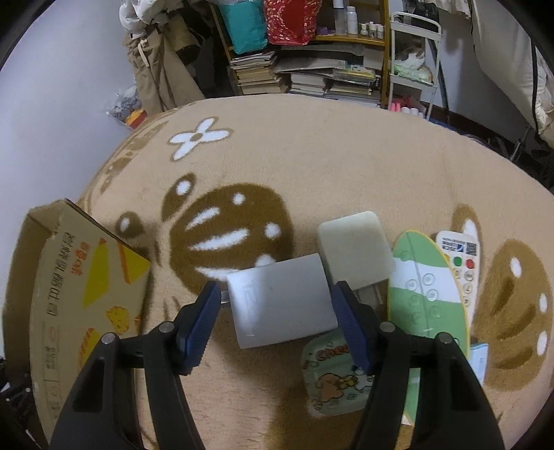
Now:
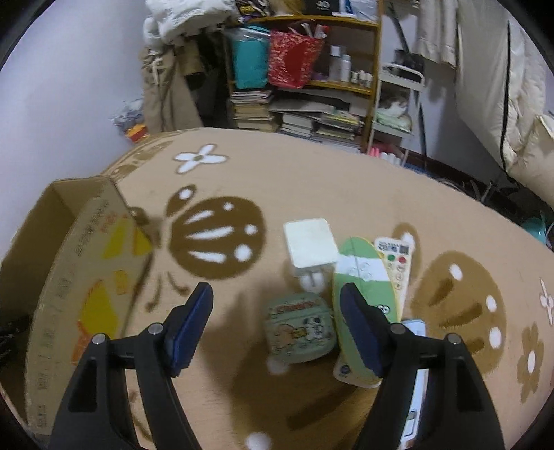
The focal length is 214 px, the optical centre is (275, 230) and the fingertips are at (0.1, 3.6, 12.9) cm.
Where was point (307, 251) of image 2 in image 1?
[353, 262]
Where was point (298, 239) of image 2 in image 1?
[340, 245]
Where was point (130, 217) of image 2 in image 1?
[112, 237]
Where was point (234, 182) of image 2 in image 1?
[242, 163]
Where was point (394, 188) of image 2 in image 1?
[440, 156]
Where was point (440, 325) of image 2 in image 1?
[498, 338]
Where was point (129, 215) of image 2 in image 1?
[109, 236]
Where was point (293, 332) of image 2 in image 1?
[339, 382]
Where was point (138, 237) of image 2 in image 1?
[129, 258]
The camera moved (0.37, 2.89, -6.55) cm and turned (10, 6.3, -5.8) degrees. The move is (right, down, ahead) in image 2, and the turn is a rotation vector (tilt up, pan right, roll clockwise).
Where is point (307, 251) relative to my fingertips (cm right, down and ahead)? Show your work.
Match in image 1: (353, 262)
Lens distortion: small
With the camera's turn undone = (353, 262) rotated by (-10, -6.3, 5.8) degrees = (325, 307)
Parallax in y = 307 - 251 = 56 px
Pixels from centre = 307 - 230 = 77 px
Depth = (focal length * move down - pixels from centre * move ahead) / parallax = (214 * 2.89 - 77 * (-6.55)) / 56 = (618.46 - (-504.35)) / 56 = 1122.81 / 56 = 20.1 cm
Right of the camera = (x - centre x) * depth / focal length = (307 - 275) * 20.1 / 214 = 3.0 cm
Down from the camera = (y - centre y) * depth / focal length = (251 - 230) * 20.1 / 214 = 2.0 cm
Offset = (right, down, depth) - fingertips = (3.0, 2.0, 20.1) - (0.1, 3.6, 12.9) = (2.9, -1.6, 7.2) cm
Would the fingertips close on that exact spot? no
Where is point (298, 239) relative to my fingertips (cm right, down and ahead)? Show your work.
Match in image 1: (340, 245)
Lens distortion: small
With the camera's turn undone = (340, 245) rotated by (-10, -6.3, 5.8) degrees = (313, 288)
Parallax in y = 288 - 239 = 49 px
Pixels from centre = 288 - 230 = 58 px
Depth = (focal length * move down - pixels from centre * move ahead) / parallax = (214 * 2.89 - 58 * (-6.55)) / 49 = (618.46 - (-379.9)) / 49 = 998.36 / 49 = 20.4 cm
Right of the camera = (x - centre x) * depth / focal length = (298 - 275) * 20.4 / 214 = 2.2 cm
Down from the camera = (y - centre y) * depth / focal length = (239 - 230) * 20.4 / 214 = 0.9 cm
Offset = (right, down, depth) - fingertips = (2.2, 0.9, 20.4) - (0.1, 3.6, 12.9) = (2.1, -2.7, 7.5) cm
Would the fingertips close on that exact spot? no
